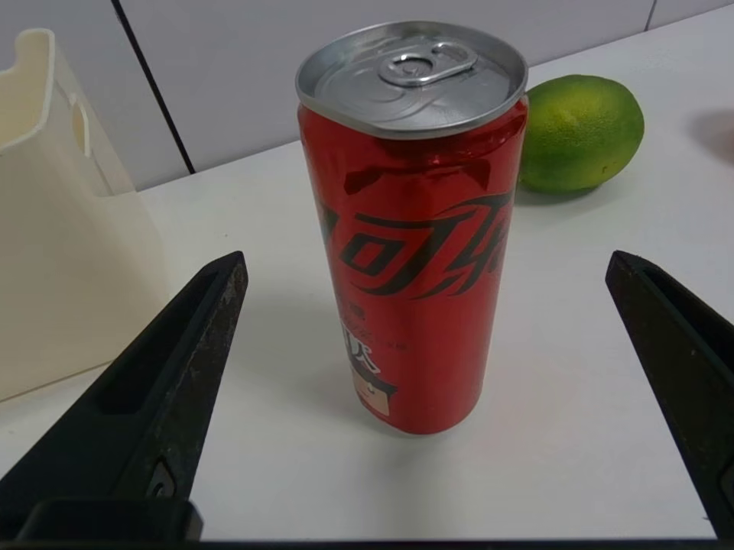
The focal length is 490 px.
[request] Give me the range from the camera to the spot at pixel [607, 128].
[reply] Looks like 25.7 cm.
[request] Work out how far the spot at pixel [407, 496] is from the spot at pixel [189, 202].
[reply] Around 23.6 cm.
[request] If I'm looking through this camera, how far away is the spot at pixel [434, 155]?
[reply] That's 10.5 cm.
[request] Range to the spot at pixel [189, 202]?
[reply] Close to 33.2 cm.
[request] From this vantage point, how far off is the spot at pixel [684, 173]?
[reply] 30.2 cm, roughly.
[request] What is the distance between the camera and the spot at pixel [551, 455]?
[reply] The spot at pixel [551, 455] sits about 19.8 cm away.
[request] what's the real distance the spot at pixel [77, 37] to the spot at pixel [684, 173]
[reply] I get 36.5 cm.
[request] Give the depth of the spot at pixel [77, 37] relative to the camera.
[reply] Maybe 27.2 cm.
